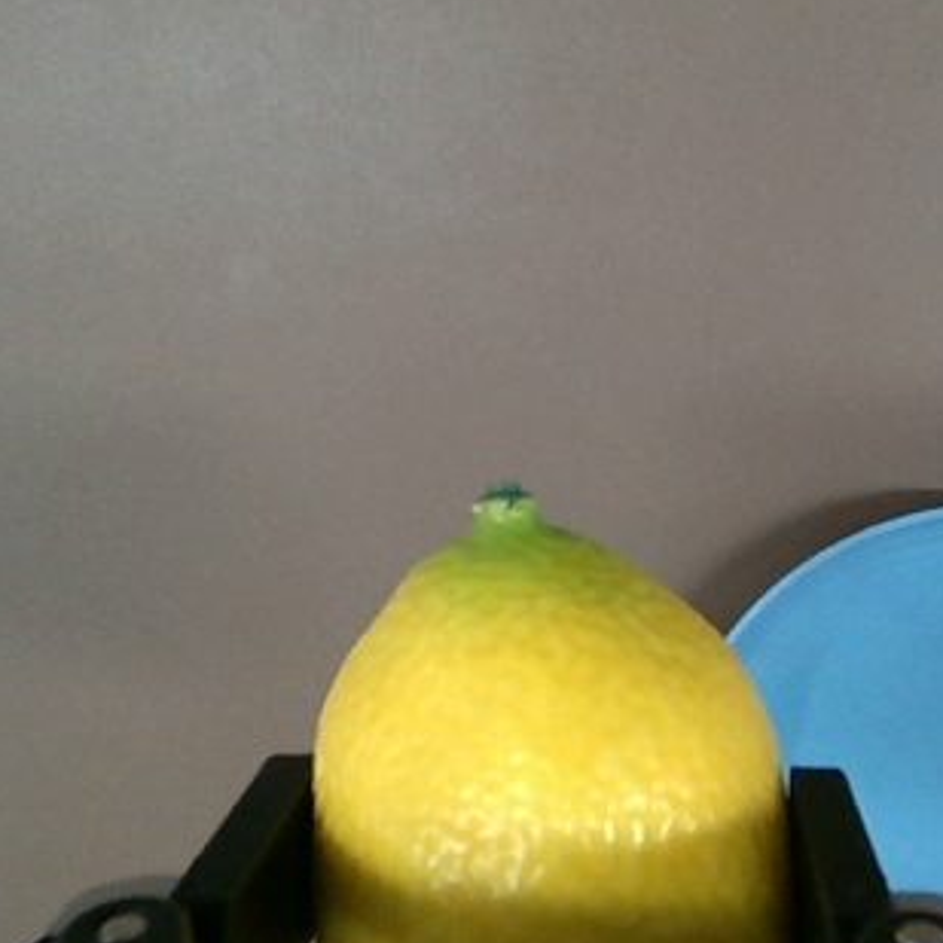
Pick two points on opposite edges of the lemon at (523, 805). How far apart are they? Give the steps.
Actual size ~ 5.6 cm
Edges: (319, 809), (782, 801)
Size in the image = sqrt((782 - 319)**2 + (809 - 801)**2) = 463 px
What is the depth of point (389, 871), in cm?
13.1
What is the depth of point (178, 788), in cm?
39.9
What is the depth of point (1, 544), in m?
0.388
